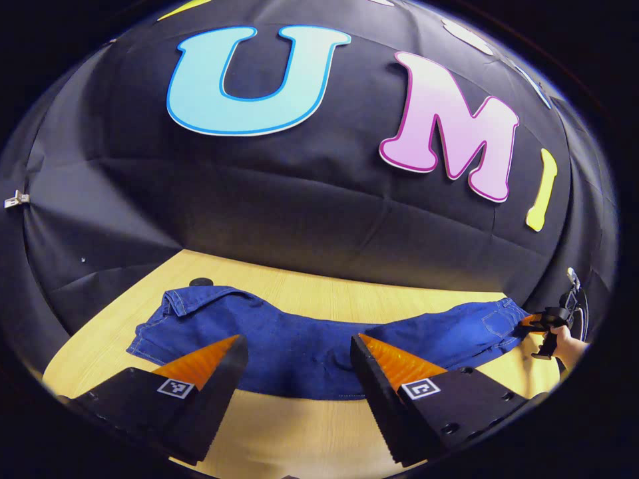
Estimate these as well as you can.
**Question:** hey which is further back, pixel (188, 271) or pixel (266, 355)
**Answer:** Pixel (188, 271)

**Question:** I want the depth gap: how far behind pixel (301, 155) is pixel (379, 244)?
**Answer:** 12.7 cm

**Question:** Give the depth of pixel (269, 307) relative to the camera.
**Answer:** 33.1 cm

**Question:** please estimate depth for pixel (389, 179)
**Answer:** 33.7 cm

**Question:** How far into the scene is pixel (289, 318), counting from the camera?
**Answer:** 32.9 cm

**Question:** What is the distance between pixel (266, 355) and pixel (188, 271), measured point to point?
**Answer:** 28.8 cm

